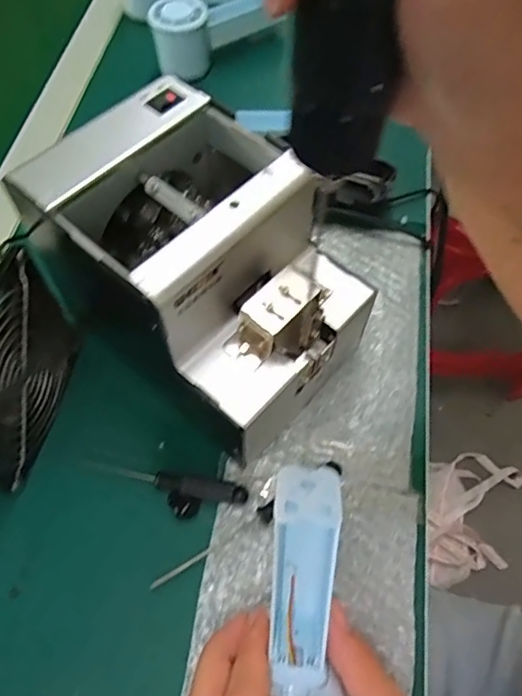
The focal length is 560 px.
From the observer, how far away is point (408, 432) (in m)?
0.376

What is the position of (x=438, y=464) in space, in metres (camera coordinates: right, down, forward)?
(0.352, 0.231, 1.102)

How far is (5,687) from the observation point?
0.307 m

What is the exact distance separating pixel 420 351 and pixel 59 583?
28.5 cm

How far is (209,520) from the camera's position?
0.351m

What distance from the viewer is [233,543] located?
341 millimetres

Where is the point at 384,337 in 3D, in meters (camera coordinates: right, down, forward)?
(0.090, -0.008, 0.405)

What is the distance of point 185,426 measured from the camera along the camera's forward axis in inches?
15.13

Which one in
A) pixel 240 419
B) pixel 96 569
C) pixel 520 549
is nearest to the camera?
pixel 240 419

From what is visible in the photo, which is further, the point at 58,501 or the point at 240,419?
the point at 58,501

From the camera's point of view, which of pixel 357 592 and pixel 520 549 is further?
pixel 520 549

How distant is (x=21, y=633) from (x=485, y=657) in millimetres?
374

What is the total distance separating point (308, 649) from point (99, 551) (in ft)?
0.486

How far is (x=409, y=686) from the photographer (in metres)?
0.303

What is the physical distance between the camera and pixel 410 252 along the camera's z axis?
17.89 inches

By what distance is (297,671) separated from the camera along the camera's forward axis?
253 mm

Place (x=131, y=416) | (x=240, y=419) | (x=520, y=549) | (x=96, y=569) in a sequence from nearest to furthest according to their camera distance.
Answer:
1. (x=240, y=419)
2. (x=96, y=569)
3. (x=131, y=416)
4. (x=520, y=549)

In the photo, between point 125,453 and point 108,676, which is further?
point 125,453

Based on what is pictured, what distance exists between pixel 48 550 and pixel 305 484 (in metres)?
0.202

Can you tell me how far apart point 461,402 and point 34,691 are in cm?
101.8

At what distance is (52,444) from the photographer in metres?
0.371

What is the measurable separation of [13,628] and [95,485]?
0.294 ft

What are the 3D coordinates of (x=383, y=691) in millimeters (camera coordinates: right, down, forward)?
(55, 154, 252)
